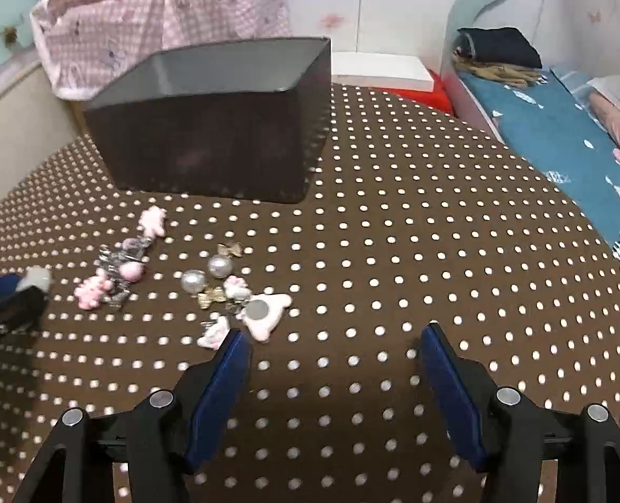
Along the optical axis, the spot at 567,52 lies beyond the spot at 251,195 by 77.6 cm.
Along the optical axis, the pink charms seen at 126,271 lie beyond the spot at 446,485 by 5.7 cm.
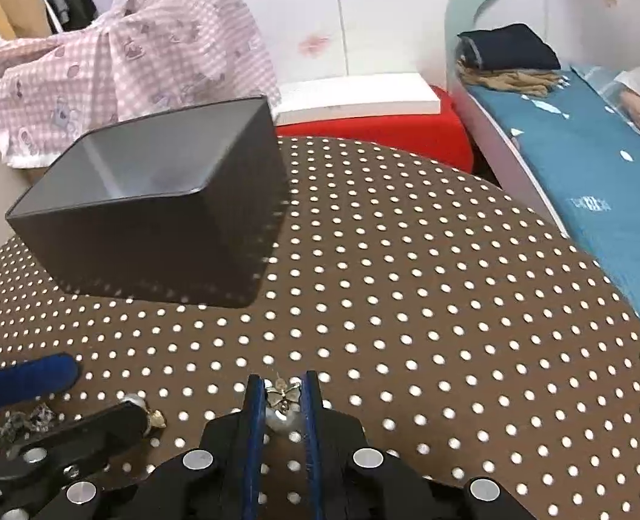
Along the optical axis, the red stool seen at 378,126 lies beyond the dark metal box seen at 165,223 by 94.8 cm.
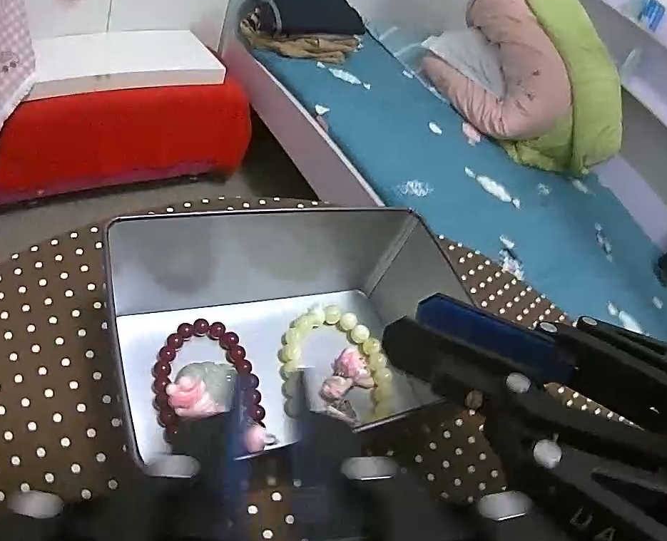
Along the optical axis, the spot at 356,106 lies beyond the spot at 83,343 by 90.3 cm.
